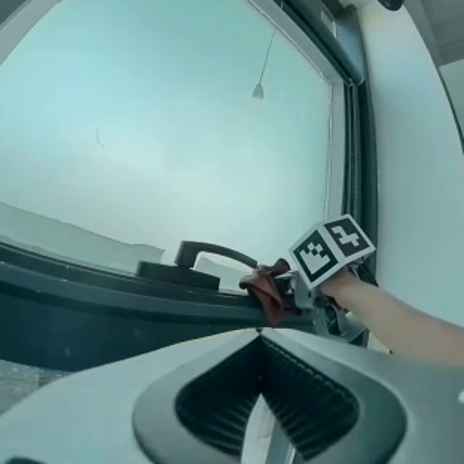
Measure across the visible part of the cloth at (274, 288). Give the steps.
Actual span ≈ 9.2 cm
Endpoints: (258, 266), (291, 312)
Apparent span = √((291 - 258)² + (312 - 266)²) = 57 px
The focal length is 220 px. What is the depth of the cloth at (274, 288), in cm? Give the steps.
Depth = focal length · actual span / apparent span = 220 · 9.2 / 57 = 35.5 cm
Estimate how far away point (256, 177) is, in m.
0.440
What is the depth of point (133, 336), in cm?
20.8
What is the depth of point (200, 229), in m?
0.349
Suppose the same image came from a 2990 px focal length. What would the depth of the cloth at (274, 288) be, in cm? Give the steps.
Depth = focal length · actual span / apparent span = 2990 · 9.2 / 57 = 482.6 cm
